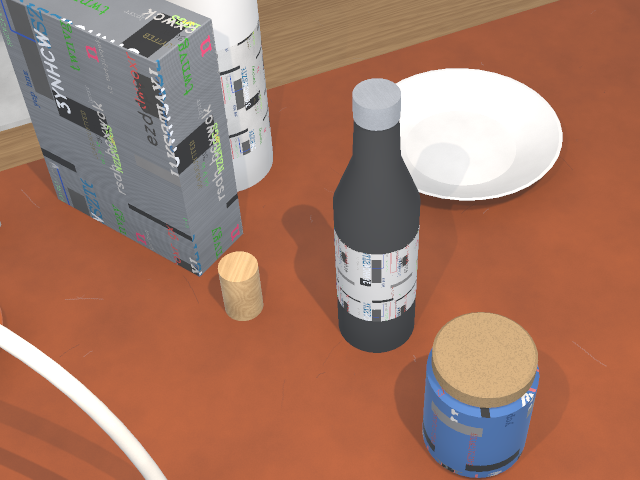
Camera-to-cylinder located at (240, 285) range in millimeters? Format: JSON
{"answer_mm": 745}
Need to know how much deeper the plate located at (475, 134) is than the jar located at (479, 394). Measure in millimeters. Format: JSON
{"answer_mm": 304}
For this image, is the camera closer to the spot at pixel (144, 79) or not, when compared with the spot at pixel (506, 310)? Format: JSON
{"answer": true}
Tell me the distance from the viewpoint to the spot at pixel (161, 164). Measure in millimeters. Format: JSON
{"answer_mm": 727}
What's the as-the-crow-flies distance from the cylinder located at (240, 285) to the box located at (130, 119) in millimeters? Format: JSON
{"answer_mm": 149}
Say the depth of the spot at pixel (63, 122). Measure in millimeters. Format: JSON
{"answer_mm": 777}
